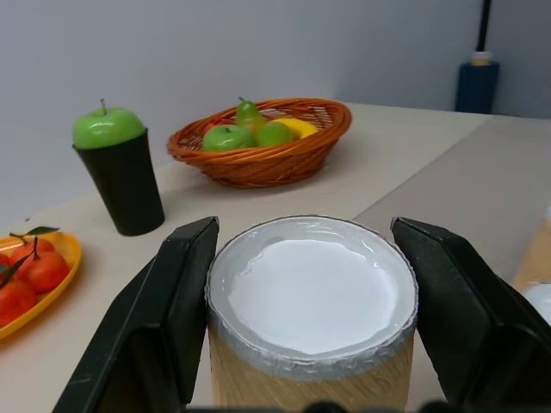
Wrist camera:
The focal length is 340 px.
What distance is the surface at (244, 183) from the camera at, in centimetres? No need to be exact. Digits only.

47

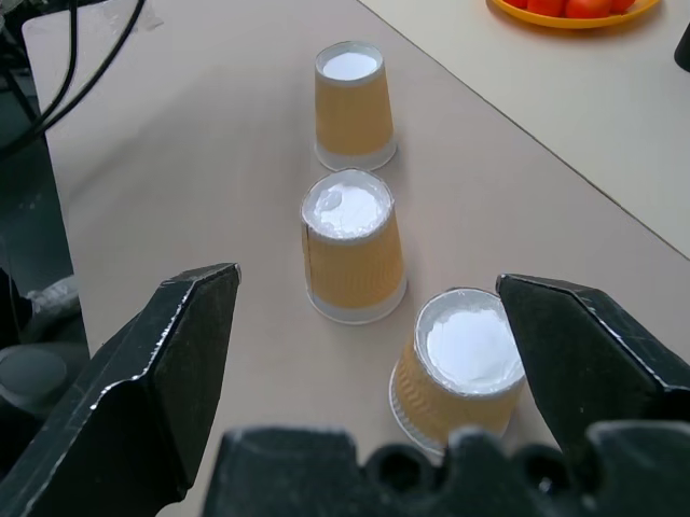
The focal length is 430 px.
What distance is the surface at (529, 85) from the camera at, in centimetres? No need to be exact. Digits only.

42

